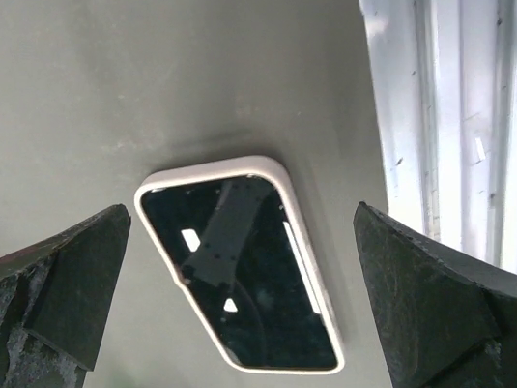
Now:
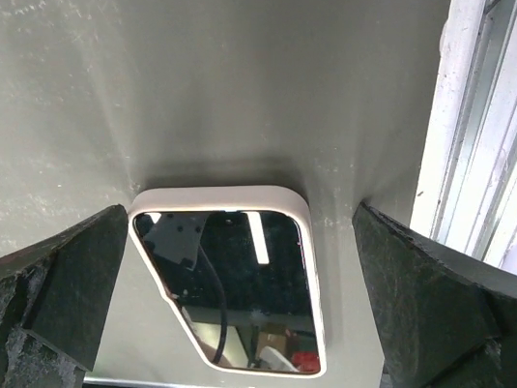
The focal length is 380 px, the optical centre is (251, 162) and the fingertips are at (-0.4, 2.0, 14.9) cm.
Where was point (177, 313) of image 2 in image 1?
[192, 303]
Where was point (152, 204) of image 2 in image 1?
[155, 183]
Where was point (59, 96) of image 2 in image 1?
[77, 96]
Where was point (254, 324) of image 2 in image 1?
[264, 310]
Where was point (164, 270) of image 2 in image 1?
[173, 251]
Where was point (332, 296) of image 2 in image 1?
[334, 274]
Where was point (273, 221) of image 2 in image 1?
[259, 189]
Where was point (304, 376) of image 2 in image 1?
[324, 372]
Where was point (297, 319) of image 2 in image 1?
[298, 298]
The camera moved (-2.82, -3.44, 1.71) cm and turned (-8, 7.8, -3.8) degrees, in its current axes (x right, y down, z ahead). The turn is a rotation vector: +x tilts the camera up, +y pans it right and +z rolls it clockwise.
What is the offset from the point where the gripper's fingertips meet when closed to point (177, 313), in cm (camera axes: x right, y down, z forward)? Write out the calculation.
In image 1: (192, 303)
Lens distortion: small
Without the rotation = (192, 303) rotated by (8, -7.8, 3.8) degrees = (134, 243)
Parallax in y = 243 − 313 = -70 px
Pixels from centre = 243 − 162 = 81 px
Depth = (focal length × move down − pixels from centre × move ahead) ÷ parallax = (380 × (-3.44) − 81 × 1.71) ÷ (-70) = (-1307.2 − 138.51) ÷ (-70) = -1445.71 ÷ (-70) = 20.7 cm
Right of the camera = (x − centre x) × depth ÷ focal length = (177 − 251) × 20.7 ÷ 380 = -4.0 cm
Down from the camera = (y − centre y) × depth ÷ focal length = (313 − 162) × 20.7 ÷ 380 = 8.2 cm
Offset = (right, down, depth) − fingertips = (-4.0, 8.2, 20.7) − (-0.4, 2.0, 14.9) = (-3.6, 6.2, 5.8) cm
Between the fingers? no
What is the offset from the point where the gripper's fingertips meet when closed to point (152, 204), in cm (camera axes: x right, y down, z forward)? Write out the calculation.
In image 1: (155, 183)
Lens distortion: small
Without the rotation = (155, 183) rotated by (8, -7.8, 3.8) degrees = (98, 121)
Parallax in y = 121 − 204 = -83 px
Pixels from centre = 121 − 162 = -41 px
Depth = (focal length × move down − pixels from centre × move ahead) ÷ parallax = (380 × (-3.44) − (-41) × 1.71) ÷ (-83) = (-1307.2 − (-70.11)) ÷ (-83) = -1237.09 ÷ (-83) = 14.9 cm
Right of the camera = (x − centre x) × depth ÷ focal length = (152 − 251) × 14.9 ÷ 380 = -3.9 cm
Down from the camera = (y − centre y) × depth ÷ focal length = (204 − 162) × 14.9 ÷ 380 = 1.6 cm
Offset = (right, down, depth) − fingertips = (-3.9, 1.6, 14.9) − (-0.4, 2.0, 14.9) = (-3.5, -0.4, 0.0) cm
Between the fingers? maybe
